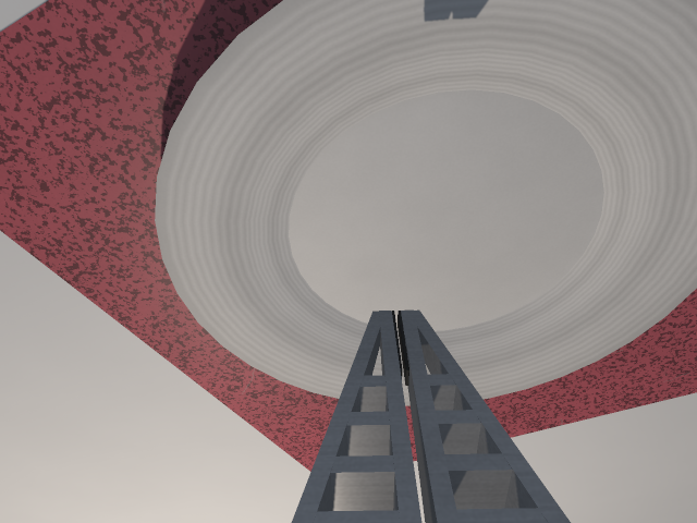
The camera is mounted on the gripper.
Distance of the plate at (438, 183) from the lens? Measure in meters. 0.174 meters, roughly.
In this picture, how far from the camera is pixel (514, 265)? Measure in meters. The depth is 0.202 meters.
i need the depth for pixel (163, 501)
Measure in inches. Roughly 14.1 inches.
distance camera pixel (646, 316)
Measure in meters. It's about 0.209 meters away.
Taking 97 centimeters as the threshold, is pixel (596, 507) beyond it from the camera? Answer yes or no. no
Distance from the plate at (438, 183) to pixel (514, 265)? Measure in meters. Straight line: 0.052 meters.
